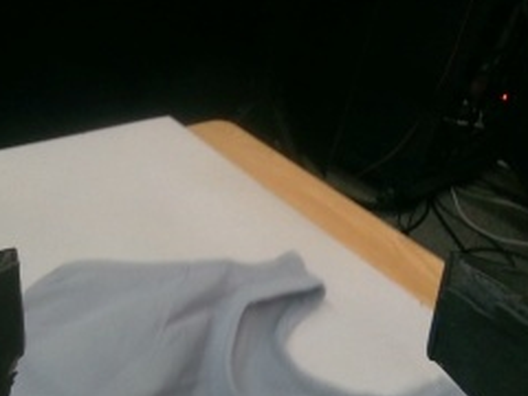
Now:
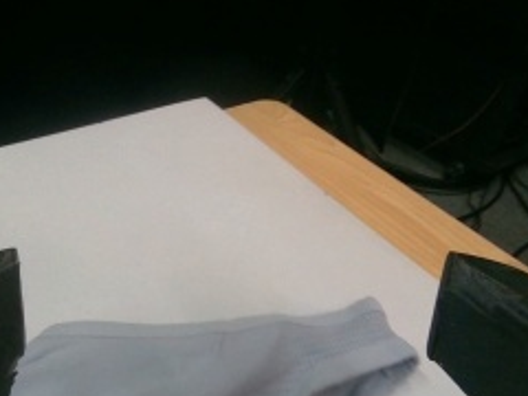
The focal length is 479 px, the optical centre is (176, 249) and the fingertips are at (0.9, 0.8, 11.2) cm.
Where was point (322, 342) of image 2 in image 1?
[257, 276]
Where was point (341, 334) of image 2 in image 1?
[270, 272]
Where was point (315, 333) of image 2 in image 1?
[253, 271]
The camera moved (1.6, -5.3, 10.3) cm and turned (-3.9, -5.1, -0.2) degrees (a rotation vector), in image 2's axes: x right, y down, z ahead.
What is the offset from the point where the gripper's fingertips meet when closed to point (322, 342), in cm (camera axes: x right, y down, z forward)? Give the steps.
Match in image 1: (257, 276)
Lens distortion: small
With the camera's turn undone = (257, 276) rotated by (3.9, 5.1, 0.2) degrees = (301, 244)
Parallax in y = 244 - 342 = -98 px
Pixels from centre = 244 - 249 = -5 px
Depth = (focal length × move down - pixels from centre × move ahead) / parallax = (479 × (-5.3) - (-5) × 10.3) / (-98) = (-2538.7 - (-51.5)) / (-98) = -2487.2 / (-98) = 25.4 cm
Right of the camera = (x - centre x) × depth / focal length = (322 - 176) × 25.4 / 479 = 7.7 cm
Down from the camera = (y - centre y) × depth / focal length = (342 - 249) × 25.4 / 479 = 4.9 cm
Offset = (right, down, depth) - fingertips = (7.7, 4.9, 25.4) - (0.9, 0.8, 11.2) = (6.8, 4.1, 14.2) cm
Between the fingers? no
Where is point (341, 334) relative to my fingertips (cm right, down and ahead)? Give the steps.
Match in image 1: (270, 272)
Lens distortion: small
With the camera's turn undone = (270, 272) rotated by (3.9, 5.1, 0.2) degrees = (315, 240)
Parallax in y = 240 - 334 = -94 px
Pixels from centre = 240 - 249 = -9 px
Depth = (focal length × move down - pixels from centre × move ahead) / parallax = (479 × (-5.3) - (-9) × 10.3) / (-94) = (-2538.7 - (-92.7)) / (-94) = -2446 / (-94) = 26.0 cm
Right of the camera = (x - centre x) × depth / focal length = (341 - 176) × 26.0 / 479 = 9.0 cm
Down from the camera = (y - centre y) × depth / focal length = (334 - 249) × 26.0 / 479 = 4.6 cm
Offset = (right, down, depth) - fingertips = (9.0, 4.6, 26.0) - (0.9, 0.8, 11.2) = (8.1, 3.8, 14.8) cm
Between the fingers? no
